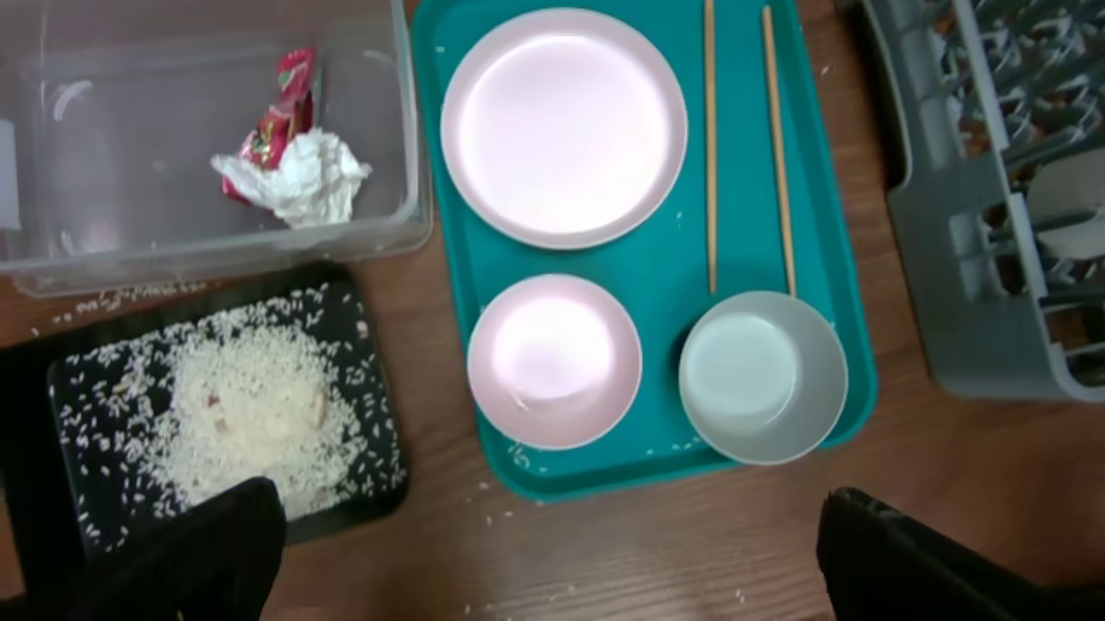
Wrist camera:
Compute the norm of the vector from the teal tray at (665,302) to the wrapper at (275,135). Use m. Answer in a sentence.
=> In the real scene, the teal tray at (665,302) and the wrapper at (275,135) are separated by 0.308 meters, point to point.
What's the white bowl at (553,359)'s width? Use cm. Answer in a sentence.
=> The true width of the white bowl at (553,359) is 12.7 centimeters.
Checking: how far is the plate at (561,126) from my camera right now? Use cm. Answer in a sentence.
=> Looking through the camera, the plate at (561,126) is about 43.9 centimeters away.
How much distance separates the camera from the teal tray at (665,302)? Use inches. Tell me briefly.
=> The teal tray at (665,302) sits 17.2 inches from the camera.
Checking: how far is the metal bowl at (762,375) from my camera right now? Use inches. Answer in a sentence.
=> Relative to the camera, the metal bowl at (762,375) sits at a depth of 17.0 inches.
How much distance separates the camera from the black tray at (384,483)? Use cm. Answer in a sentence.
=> Along the camera's viewing axis, the black tray at (384,483) is 42.2 centimeters out.
